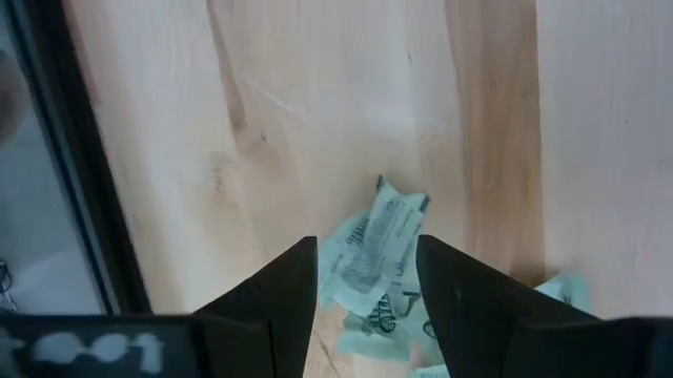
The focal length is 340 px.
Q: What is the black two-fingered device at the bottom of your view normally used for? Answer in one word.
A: Gripping
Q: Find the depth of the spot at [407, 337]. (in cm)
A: 15.3 cm
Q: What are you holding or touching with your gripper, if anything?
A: Your gripper's fingers are open around some pale green items, but it isn't clear whether they are touching them.
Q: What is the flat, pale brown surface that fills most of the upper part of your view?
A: It is a wooden surface with visible grain.
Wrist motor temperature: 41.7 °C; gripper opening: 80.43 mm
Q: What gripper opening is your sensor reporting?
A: 80.43 mm
